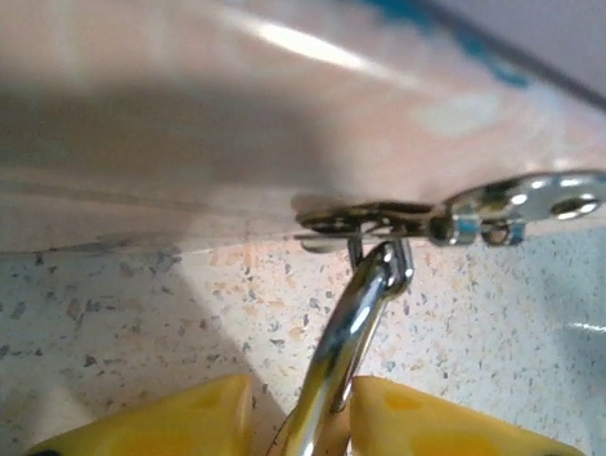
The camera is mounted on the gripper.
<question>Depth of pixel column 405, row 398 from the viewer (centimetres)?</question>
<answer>8</answer>
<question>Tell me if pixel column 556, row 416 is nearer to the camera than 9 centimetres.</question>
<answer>no</answer>
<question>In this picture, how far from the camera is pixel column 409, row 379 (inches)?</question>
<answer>6</answer>
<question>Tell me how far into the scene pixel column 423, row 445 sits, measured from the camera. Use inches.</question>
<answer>3</answer>
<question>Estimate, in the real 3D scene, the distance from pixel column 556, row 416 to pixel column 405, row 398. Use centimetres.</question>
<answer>16</answer>
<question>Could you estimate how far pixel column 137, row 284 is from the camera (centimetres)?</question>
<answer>10</answer>
